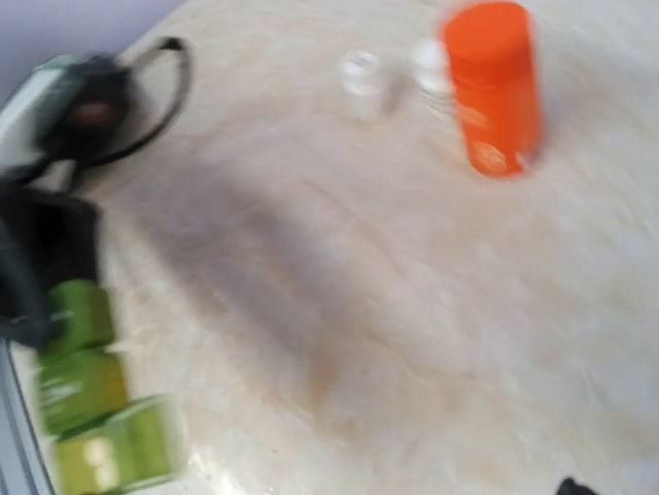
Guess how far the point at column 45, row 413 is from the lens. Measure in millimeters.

191 mm

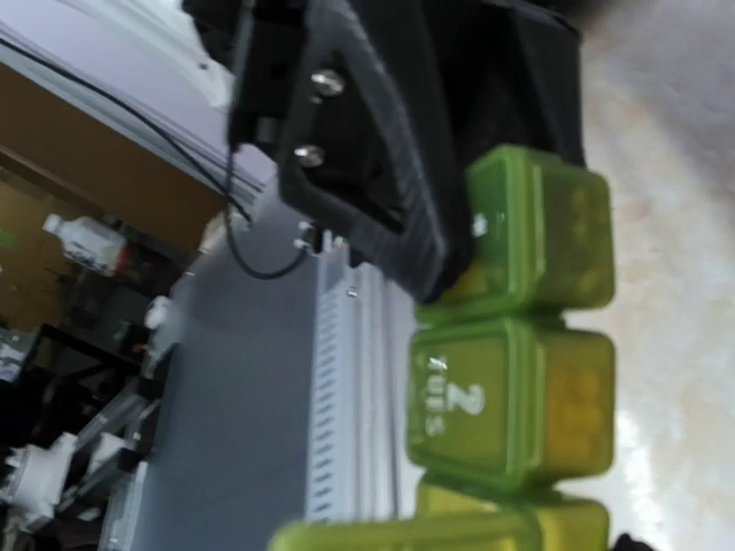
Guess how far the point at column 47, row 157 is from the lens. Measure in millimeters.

1467 mm

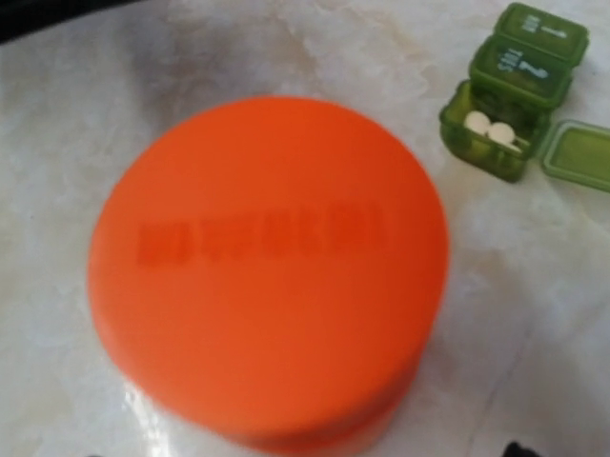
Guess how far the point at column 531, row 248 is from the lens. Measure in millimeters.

176 mm

